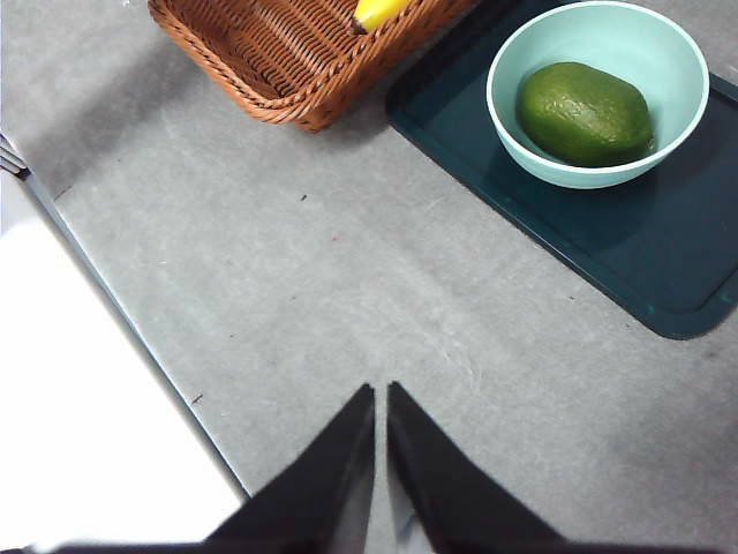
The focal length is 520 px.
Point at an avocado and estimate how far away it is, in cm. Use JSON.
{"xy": [584, 114], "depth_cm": 30.3}
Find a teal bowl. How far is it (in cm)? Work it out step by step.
Position in the image: (679, 109)
Endpoints: (501, 139), (695, 42)
Apparent size = √((695 − 501)² + (139 − 42)²) = 217 px
Real size ≈ 12.0 cm
Depth = focal length × real size / apparent size = 520 × 12.0 / 217 = 28.8 cm
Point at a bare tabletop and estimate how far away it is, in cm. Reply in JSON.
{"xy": [345, 301], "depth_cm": 34.7}
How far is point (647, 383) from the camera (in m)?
0.294
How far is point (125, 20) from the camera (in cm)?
48.8
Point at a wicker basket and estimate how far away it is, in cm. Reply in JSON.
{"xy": [288, 58], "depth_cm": 42.4}
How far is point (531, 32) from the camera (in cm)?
32.3
